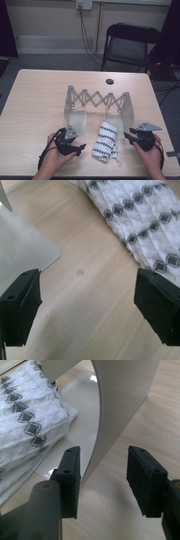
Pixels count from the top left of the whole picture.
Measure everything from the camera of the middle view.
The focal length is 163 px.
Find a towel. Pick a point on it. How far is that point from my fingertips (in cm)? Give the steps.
Where the fingertips would meet: at (86, 280), depth ~ 11.4 cm
Towel: at (160, 228), depth ~ 14.5 cm
Ahead = object depth - fingertip depth = 14.5 - 11.4 = 3.1 cm
Right of the fingertips ~ 7.0 cm
Down from the fingertips ~ -4.5 cm
Straight-line distance = sqrt(ahead**2 + right**2 + down**2) = sqrt(3.1**2 + 7.0**2 + (-4.5)**2) = 8.9 cm
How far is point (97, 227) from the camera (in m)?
0.180
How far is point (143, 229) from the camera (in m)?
0.155
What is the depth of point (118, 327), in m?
0.129
